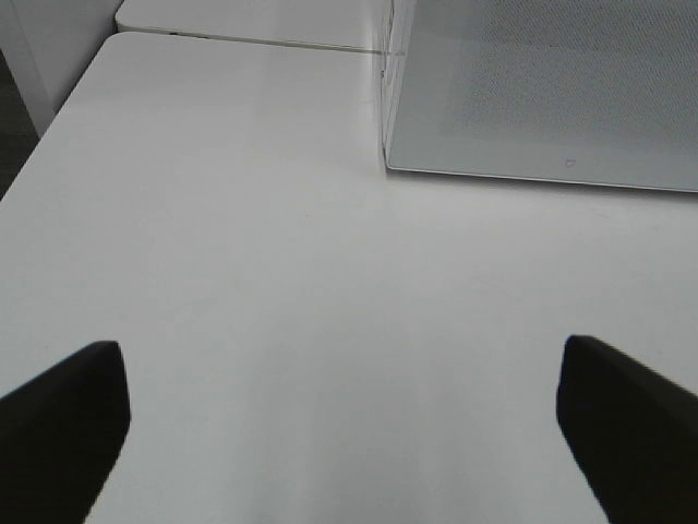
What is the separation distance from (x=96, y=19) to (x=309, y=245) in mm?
446

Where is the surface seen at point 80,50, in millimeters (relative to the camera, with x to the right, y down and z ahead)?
(-314, -221, 640)

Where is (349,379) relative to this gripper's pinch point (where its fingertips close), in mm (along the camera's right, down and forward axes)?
(2, 69, 263)

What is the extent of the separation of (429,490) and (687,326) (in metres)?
0.252

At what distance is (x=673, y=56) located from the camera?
0.423 metres

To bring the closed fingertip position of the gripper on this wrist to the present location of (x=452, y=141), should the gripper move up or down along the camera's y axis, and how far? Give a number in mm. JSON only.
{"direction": "up", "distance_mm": 121}

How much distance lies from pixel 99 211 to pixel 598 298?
43.4cm

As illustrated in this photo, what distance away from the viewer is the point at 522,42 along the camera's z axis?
1.384 ft

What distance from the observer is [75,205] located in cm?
48.7

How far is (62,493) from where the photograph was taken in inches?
3.73

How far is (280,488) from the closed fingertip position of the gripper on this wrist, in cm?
24.7

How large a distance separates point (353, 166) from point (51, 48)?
0.350m

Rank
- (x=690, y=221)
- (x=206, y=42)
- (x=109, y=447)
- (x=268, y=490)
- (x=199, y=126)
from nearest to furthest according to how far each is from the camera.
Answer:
(x=109, y=447)
(x=268, y=490)
(x=690, y=221)
(x=199, y=126)
(x=206, y=42)

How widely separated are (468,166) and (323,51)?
282mm

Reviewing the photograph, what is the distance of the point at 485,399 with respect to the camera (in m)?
0.379

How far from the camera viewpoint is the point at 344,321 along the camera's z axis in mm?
417

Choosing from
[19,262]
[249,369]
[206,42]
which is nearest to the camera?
[249,369]

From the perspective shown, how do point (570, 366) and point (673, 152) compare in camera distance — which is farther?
point (673, 152)

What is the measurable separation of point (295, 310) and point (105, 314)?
14.3 cm

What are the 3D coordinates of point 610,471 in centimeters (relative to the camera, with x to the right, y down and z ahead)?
(5.0, 4.4, 10.3)

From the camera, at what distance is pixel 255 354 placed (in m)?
0.394

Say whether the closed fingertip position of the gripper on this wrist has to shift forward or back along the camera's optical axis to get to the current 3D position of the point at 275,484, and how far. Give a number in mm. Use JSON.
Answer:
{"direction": "forward", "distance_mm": 213}

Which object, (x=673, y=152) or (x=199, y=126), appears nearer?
(x=673, y=152)

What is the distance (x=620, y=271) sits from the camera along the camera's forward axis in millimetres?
464

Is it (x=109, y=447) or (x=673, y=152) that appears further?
(x=673, y=152)

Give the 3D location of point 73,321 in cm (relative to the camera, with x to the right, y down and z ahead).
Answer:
(-20.4, 6.2, 40.6)

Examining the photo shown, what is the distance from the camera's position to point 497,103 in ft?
1.517
